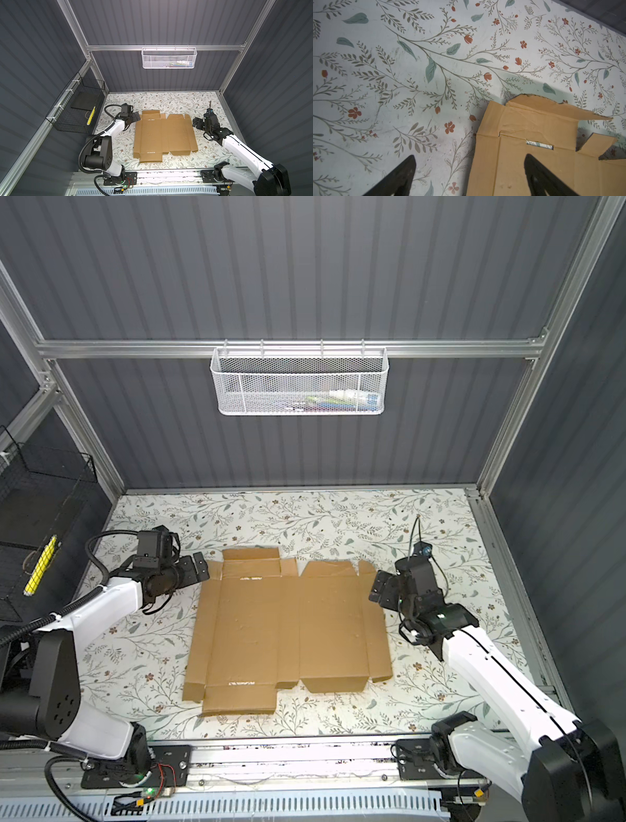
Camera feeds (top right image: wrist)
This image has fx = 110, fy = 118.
fingertip-to-paper box at x=533, y=144 lateral offset: right by 116 mm
forward TCP travel left to the paper box at x=533, y=144: 79 mm
